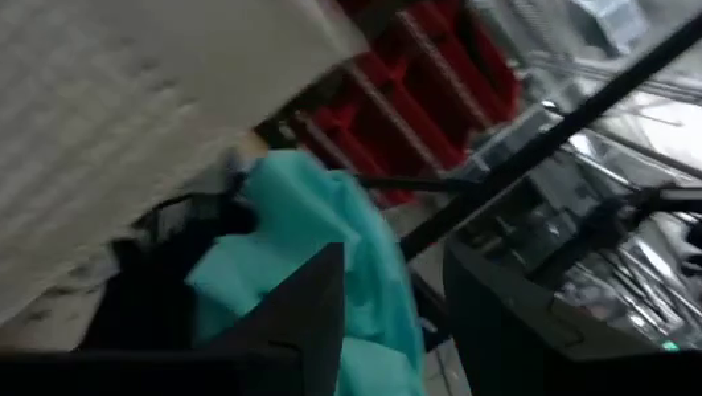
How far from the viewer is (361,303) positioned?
24.3cm

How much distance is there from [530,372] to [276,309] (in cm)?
4.0

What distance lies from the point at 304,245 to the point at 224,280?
5.3cm

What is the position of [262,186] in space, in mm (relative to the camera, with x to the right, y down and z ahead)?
(-50, -7, 243)

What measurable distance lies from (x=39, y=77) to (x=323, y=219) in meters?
0.17

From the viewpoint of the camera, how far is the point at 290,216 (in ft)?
0.80

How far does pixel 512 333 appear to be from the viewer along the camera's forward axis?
0.07 m

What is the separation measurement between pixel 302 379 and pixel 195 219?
9.76 inches

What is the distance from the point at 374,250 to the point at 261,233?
0.215 feet

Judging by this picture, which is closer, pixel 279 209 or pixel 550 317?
pixel 550 317

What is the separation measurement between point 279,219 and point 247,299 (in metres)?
0.05

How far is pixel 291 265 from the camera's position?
237 mm

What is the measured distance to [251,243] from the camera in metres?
0.23

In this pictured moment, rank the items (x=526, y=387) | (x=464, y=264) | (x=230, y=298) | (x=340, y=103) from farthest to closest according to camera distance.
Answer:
(x=340, y=103)
(x=230, y=298)
(x=464, y=264)
(x=526, y=387)

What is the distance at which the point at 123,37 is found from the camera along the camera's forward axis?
80mm

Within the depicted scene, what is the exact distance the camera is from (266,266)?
22.6 centimetres

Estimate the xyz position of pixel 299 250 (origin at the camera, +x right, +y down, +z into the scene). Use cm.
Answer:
(-2.9, 3.0, 24.2)

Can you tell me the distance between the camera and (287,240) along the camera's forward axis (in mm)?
243

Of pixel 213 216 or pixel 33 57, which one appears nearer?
pixel 33 57

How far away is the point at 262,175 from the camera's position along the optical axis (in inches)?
9.55

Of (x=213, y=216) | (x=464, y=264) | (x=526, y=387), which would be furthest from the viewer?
(x=213, y=216)

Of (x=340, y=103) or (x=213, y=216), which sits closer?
(x=213, y=216)

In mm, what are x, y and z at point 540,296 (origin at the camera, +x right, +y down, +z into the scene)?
(33, 17, 75)
